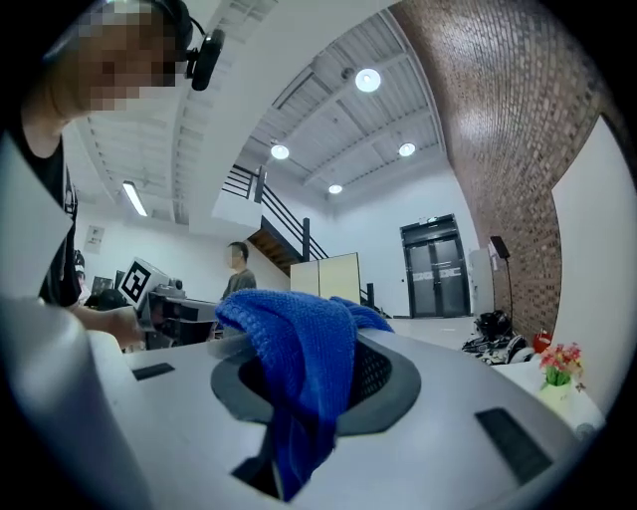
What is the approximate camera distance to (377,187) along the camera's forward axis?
19.410ft

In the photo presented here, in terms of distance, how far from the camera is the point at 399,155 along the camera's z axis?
502.2 cm

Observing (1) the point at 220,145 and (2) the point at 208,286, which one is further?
(2) the point at 208,286

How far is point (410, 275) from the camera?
187.07 inches

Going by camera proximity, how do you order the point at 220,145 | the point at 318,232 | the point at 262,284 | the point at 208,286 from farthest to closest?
the point at 318,232 → the point at 262,284 → the point at 208,286 → the point at 220,145

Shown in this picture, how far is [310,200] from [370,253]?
3.514 m

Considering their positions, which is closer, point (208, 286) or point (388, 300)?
point (208, 286)

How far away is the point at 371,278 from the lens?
18.463 feet

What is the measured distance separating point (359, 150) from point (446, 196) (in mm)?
3522

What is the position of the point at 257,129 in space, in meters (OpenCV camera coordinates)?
(-2.030, -4.055, 4.010)

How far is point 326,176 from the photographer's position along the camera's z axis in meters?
6.395

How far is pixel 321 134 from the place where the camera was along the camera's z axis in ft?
14.411

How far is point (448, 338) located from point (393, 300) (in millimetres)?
2634

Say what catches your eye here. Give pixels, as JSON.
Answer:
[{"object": "cloth", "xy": [298, 364]}]

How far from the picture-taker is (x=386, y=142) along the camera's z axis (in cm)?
450.4

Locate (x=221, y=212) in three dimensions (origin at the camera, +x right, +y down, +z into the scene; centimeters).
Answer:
(-195.2, -78.7, 268.7)

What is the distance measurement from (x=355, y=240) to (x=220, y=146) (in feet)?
19.137

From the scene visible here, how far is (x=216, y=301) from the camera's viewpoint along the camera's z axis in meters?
3.429
